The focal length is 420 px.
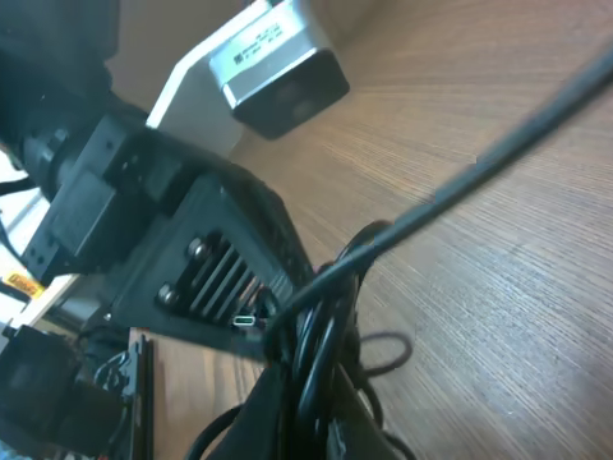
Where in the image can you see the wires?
(323, 284)

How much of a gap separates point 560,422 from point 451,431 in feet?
0.183

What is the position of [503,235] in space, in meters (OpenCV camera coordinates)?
(0.138, 0.004, 0.287)

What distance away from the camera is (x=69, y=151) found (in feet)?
0.542

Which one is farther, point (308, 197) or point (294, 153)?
point (294, 153)

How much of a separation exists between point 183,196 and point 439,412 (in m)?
0.193

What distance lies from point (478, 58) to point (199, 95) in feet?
1.326

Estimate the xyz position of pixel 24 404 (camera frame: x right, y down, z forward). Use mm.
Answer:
(-242, 150, 354)

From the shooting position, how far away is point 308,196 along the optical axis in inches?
20.86

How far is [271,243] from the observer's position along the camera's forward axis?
14.7 centimetres

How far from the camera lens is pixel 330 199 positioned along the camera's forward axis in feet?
1.592

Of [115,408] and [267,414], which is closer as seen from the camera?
[267,414]

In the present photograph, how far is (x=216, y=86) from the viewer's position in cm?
15.6

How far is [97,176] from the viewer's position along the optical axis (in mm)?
136

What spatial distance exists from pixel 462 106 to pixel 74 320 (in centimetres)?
223.9

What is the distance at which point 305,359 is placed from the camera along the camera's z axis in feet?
0.290

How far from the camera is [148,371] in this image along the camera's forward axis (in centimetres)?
51.2

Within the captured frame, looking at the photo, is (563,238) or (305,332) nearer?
(305,332)
